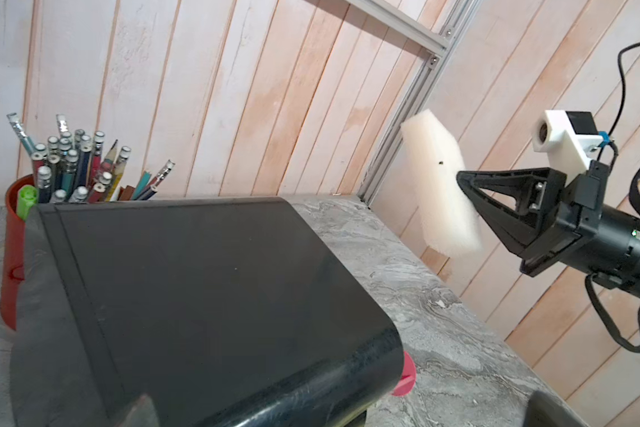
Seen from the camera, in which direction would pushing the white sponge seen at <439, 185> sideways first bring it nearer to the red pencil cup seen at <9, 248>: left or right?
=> left
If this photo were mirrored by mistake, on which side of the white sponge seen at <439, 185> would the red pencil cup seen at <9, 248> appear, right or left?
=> right
